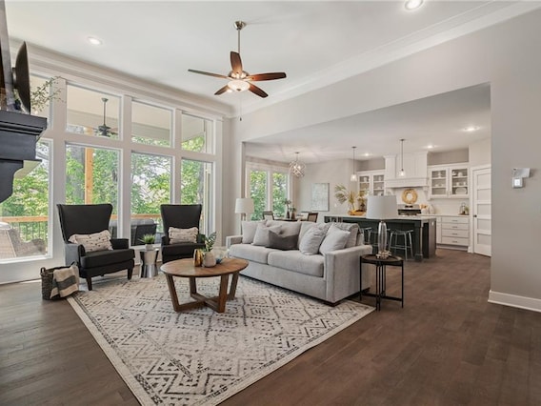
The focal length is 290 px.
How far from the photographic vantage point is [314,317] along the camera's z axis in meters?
3.01

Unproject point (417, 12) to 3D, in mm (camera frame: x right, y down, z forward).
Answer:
(1809, -2332, 3452)

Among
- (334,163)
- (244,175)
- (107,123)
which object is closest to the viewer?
(107,123)

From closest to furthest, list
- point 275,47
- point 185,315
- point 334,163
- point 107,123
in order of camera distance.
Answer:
1. point 185,315
2. point 275,47
3. point 107,123
4. point 334,163

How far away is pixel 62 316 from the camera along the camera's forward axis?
3.15 metres

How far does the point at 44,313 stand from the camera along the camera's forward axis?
3272 millimetres

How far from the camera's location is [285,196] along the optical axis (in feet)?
36.4

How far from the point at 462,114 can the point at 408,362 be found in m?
4.40

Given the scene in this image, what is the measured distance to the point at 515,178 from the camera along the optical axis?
323 cm

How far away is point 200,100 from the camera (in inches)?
261

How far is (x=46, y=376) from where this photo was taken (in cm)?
207

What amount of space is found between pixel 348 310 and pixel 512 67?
341 centimetres

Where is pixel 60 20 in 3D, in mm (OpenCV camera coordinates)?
(-2775, -2419, 3928)

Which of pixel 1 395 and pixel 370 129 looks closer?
pixel 1 395

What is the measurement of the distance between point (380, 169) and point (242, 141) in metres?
5.16

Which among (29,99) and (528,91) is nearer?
(29,99)

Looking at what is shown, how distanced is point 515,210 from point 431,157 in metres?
5.80

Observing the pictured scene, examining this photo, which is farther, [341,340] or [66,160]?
[66,160]

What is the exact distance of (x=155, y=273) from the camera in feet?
15.9

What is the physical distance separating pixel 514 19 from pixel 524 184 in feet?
6.31

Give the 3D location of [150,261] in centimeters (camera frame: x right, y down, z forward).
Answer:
(-193, 95, 476)

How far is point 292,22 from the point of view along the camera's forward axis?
3.75 meters

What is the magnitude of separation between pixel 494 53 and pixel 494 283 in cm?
279
